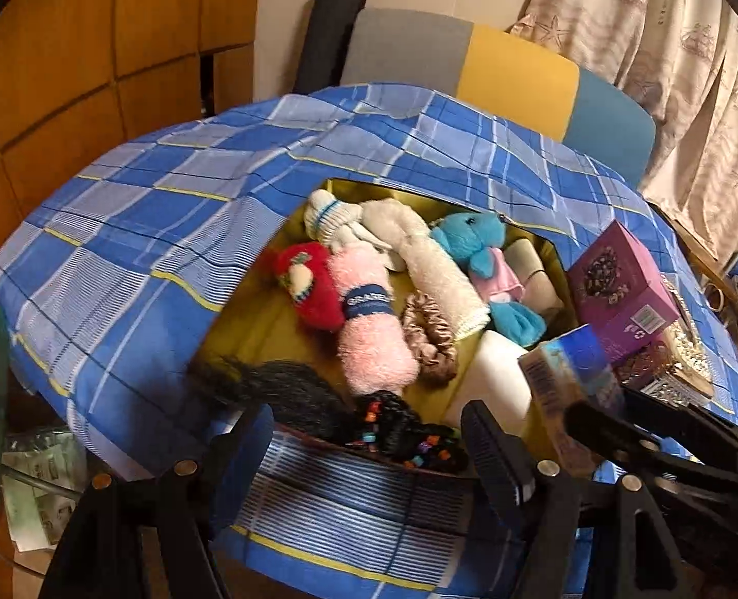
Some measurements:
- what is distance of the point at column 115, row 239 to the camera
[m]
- 0.308 m
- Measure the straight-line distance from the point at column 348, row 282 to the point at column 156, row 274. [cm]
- 20.6 cm
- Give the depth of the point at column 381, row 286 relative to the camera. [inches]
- 9.7 in
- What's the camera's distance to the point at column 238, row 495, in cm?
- 7.1 cm
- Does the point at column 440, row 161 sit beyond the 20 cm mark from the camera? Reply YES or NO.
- YES
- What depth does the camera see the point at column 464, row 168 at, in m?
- 0.569 m
